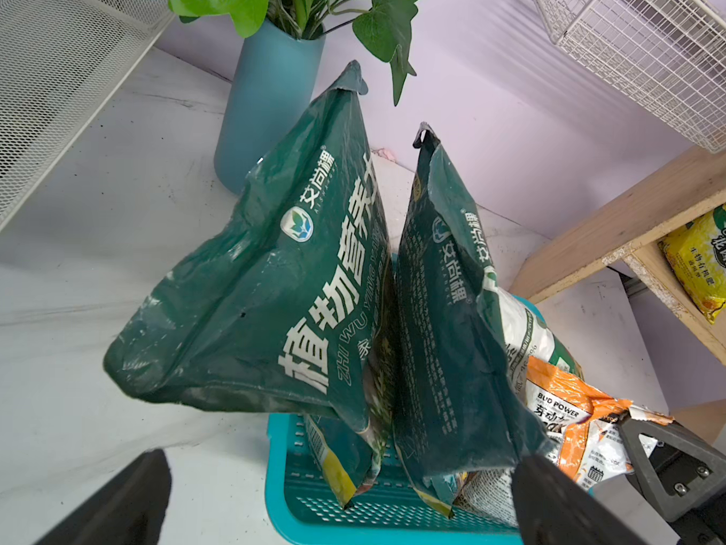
1. In image space from the wrist cam, does the gripper go up or down toward the teal basket @ (x=385, y=520)?
(1) down
(2) up
(1)
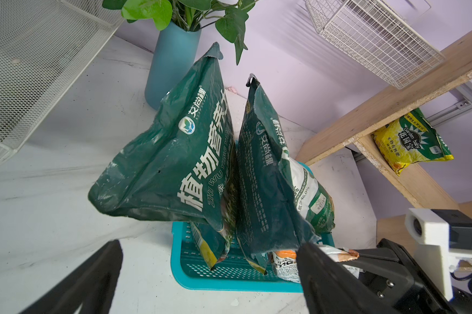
2. In image space from the wrist cam, does the gripper go up or down toward the blue pot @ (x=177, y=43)?
(1) down
(2) up
(2)
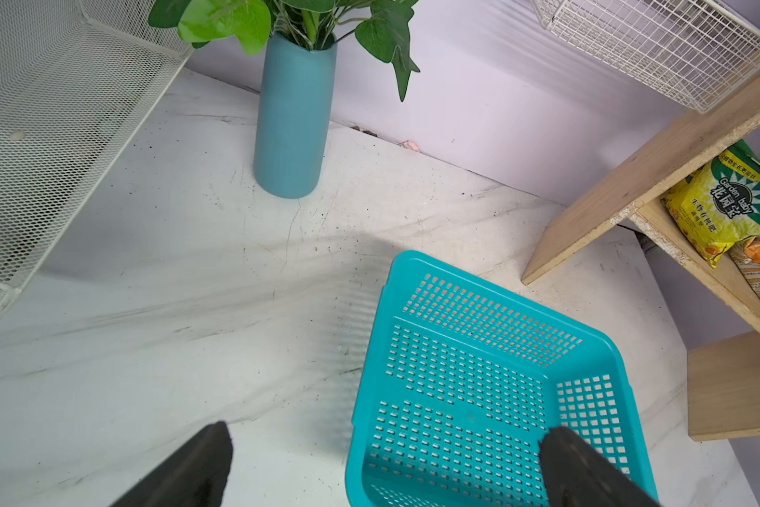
3. In image space from the wrist cam, does the gripper go up or down toward the blue pot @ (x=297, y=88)?
(1) up
(2) down
(1)
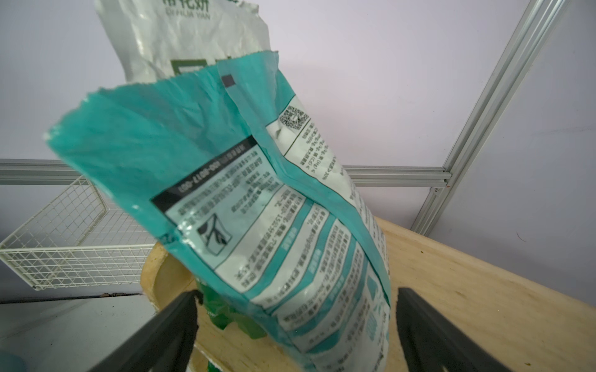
4. In image space from the wrist cam, does the gripper go up or down toward the tall dark green fertilizer bag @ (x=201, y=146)?
(1) up
(2) down
(1)
